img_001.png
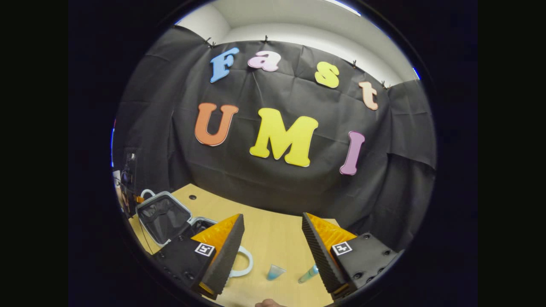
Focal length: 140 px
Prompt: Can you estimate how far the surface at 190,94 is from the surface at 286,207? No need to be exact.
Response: 130 cm

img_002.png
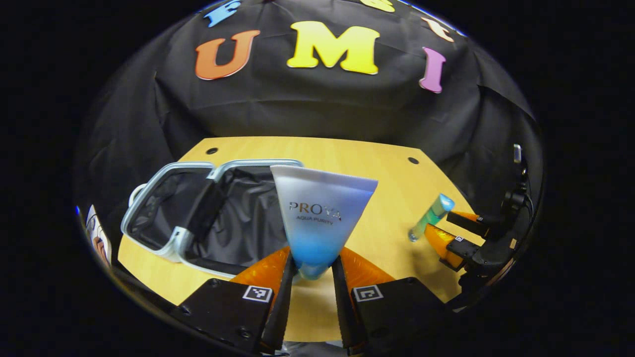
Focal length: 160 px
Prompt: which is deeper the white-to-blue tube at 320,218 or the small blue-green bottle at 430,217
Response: That's the small blue-green bottle.

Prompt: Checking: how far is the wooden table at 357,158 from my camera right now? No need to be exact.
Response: Roughly 54 cm from the viewpoint.

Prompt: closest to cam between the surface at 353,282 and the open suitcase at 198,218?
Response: The surface at 353,282 is closer to the camera.

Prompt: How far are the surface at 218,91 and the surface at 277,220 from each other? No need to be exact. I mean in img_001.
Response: Around 111 cm, point to point.

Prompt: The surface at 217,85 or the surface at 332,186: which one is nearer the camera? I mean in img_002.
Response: Going with the surface at 332,186.

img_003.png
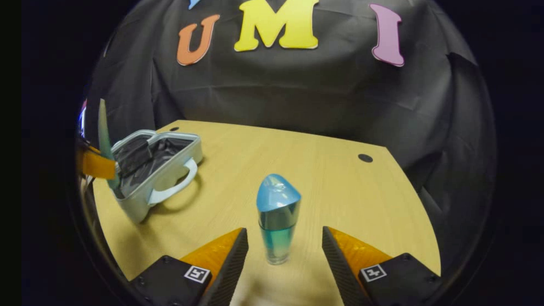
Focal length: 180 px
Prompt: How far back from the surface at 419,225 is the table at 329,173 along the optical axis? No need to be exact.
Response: It's 21 cm deeper.

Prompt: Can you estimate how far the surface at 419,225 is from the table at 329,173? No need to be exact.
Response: The distance is about 30 cm.

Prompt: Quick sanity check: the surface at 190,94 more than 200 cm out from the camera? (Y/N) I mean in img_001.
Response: N

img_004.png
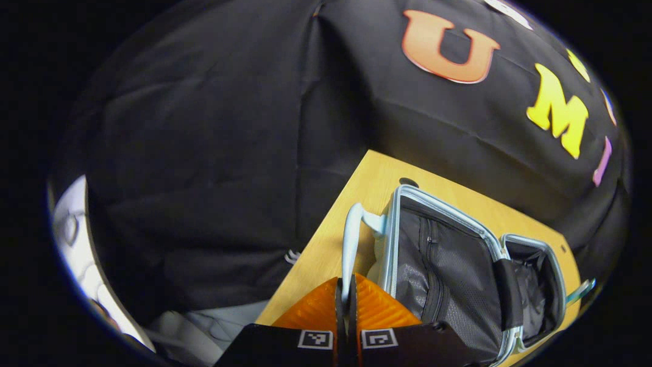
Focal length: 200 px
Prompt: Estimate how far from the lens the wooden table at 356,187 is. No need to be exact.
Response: Roughly 38 cm from the viewpoint.

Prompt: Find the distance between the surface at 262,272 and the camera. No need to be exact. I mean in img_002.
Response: Approximately 9 cm.

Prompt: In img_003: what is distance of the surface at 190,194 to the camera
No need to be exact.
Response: Estimated at 37 cm.

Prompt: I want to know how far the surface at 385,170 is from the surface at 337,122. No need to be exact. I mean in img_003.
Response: Looks like 30 cm.

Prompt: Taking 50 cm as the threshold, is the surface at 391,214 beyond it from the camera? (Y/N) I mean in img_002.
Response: N

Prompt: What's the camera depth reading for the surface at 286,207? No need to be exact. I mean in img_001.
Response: The surface at 286,207 sits about 84 cm away.

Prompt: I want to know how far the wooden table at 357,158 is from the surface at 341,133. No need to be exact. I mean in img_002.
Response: Best guess: 17 cm.

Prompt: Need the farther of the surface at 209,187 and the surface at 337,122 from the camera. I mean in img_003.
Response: Farther: the surface at 337,122

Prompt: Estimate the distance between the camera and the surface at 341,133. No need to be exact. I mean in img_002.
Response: Maybe 64 cm.

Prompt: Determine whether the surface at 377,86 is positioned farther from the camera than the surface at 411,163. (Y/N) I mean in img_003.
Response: N

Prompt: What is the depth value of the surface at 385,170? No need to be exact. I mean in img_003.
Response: 47 cm.

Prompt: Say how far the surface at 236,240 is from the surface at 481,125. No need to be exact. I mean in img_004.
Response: It's about 92 cm.

